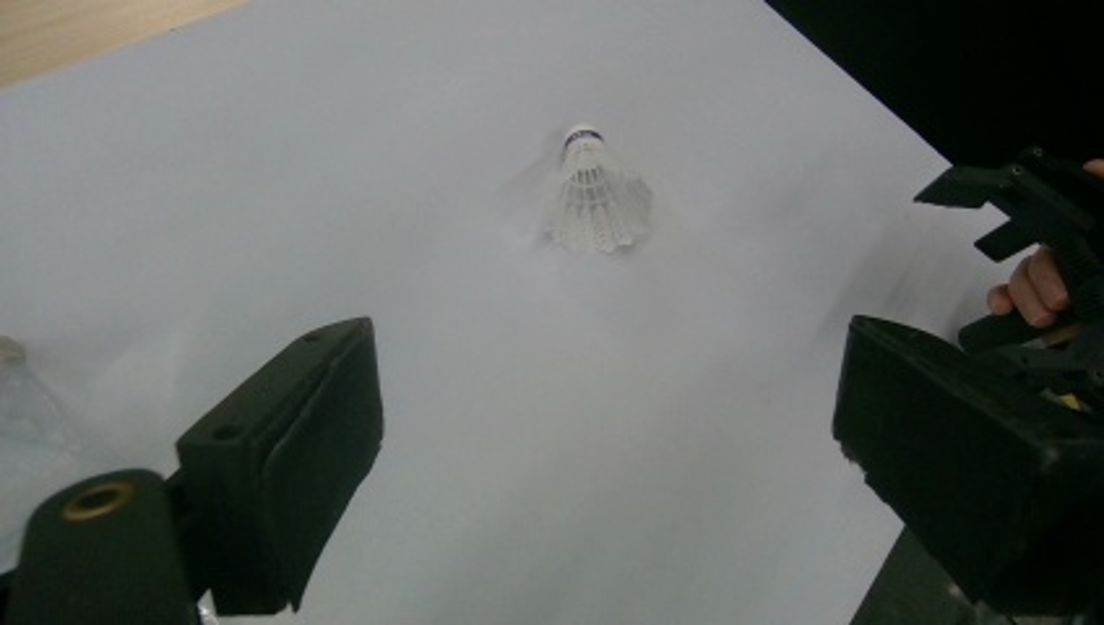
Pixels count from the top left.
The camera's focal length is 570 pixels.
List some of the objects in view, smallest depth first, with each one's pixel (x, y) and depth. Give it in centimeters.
- clear plastic bag: [42, 451]; 23.4 cm
- white shuttlecock: [600, 207]; 35.0 cm

